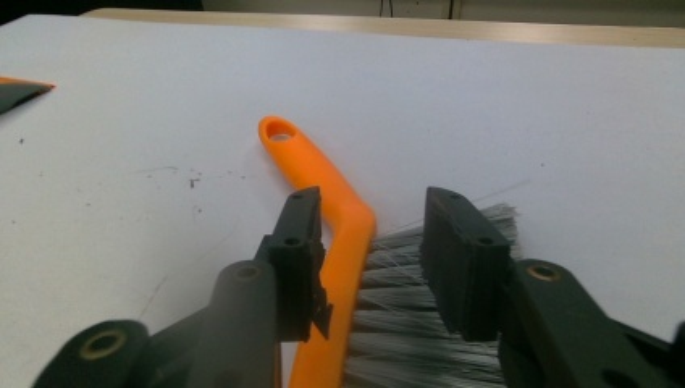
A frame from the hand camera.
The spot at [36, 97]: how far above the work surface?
about 0 millimetres
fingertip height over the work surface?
about 45 millimetres
